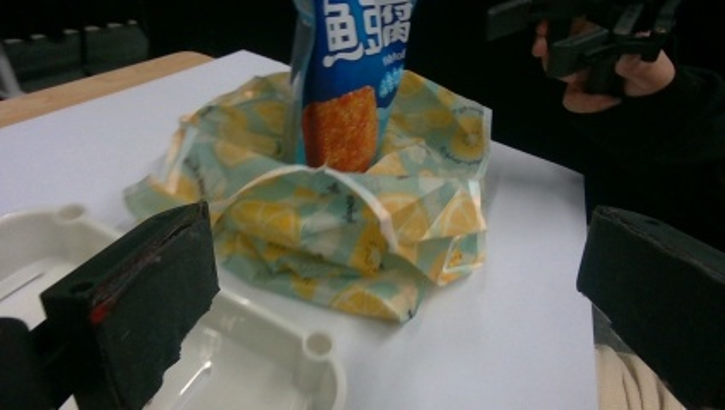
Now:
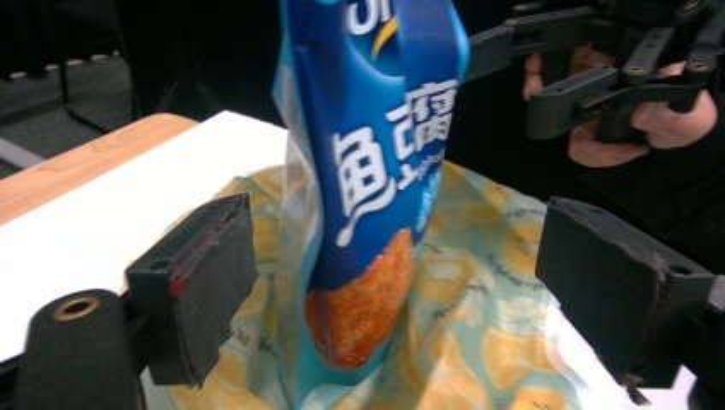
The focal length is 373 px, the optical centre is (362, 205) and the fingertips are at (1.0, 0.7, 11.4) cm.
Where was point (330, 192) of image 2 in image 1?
[321, 31]
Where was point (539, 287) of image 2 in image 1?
[472, 164]
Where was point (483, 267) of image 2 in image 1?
[435, 153]
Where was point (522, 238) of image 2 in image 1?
[464, 131]
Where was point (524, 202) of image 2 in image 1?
[466, 102]
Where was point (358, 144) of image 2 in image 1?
[339, 12]
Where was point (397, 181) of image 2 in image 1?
[365, 48]
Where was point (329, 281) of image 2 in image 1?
[318, 92]
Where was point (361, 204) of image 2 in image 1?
[339, 51]
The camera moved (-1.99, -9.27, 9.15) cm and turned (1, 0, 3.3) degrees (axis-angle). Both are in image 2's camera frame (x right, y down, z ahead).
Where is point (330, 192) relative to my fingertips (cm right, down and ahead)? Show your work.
Match in image 1: (321, 31)
Lens distortion: small
Corrected for the turn = (321, 31) rotated by (-1, 0, -3.3) degrees = (312, 41)
Parallax in y = 41 − 192 = -151 px
Pixels from centre = 41 − 205 = -164 px
Depth = (focal length × move down − pixels from centre × move ahead) ÷ parallax = (373 × (-9.27) − (-164) × 9.15) ÷ (-151) = (-3457.71 − (-1500.6)) ÷ (-151) = -1957.11 ÷ (-151) = 13.0 cm
Right of the camera = (x − centre x) × depth ÷ focal length = (330 − 362) × 13.0 ÷ 373 = -1.1 cm
Down from the camera = (y − centre y) × depth ÷ focal length = (192 − 205) × 13.0 ÷ 373 = -0.5 cm
From the fingertips = (right, down, depth) − fingertips = (-1.1, -0.5, 13.0) − (1.0, 0.7, 11.4) = (-2.1, -1.2, 1.6) cm
Between the fingers? no
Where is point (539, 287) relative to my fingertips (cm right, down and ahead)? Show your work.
Match in image 1: (472, 164)
Lens distortion: small
Corrected for the turn = (472, 164) rotated by (-1, 0, -3.3) degrees = (469, 164)
Parallax in y = 164 − 287 = -123 px
Pixels from centre = 164 − 205 = -41 px
Depth = (focal length × move down − pixels from centre × move ahead) ÷ parallax = (373 × (-9.27) − (-41) × 9.15) ÷ (-123) = (-3457.71 − (-375.15)) ÷ (-123) = -3082.56 ÷ (-123) = 25.1 cm
Right of the camera ≈ 12.0 cm
Down from the camera ≈ 5.6 cm
From the fingertips = (right, down, depth) − fingertips = (12.0, 5.6, 25.1) − (1.0, 0.7, 11.4) = (11.0, 4.9, 13.7) cm
Between the fingers? no
